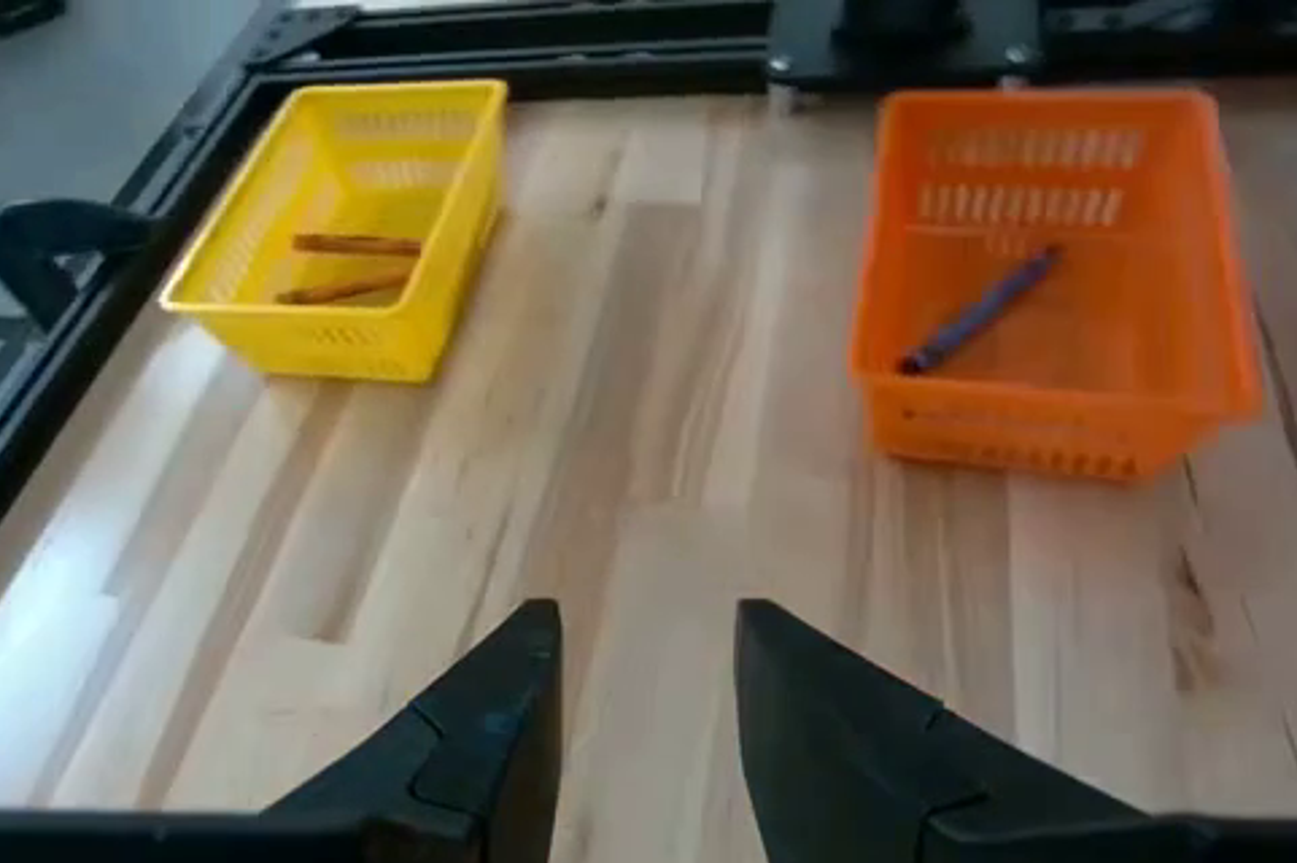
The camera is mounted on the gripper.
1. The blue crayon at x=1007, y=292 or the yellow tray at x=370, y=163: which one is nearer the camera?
The blue crayon.
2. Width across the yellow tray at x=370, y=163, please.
0.118 m.
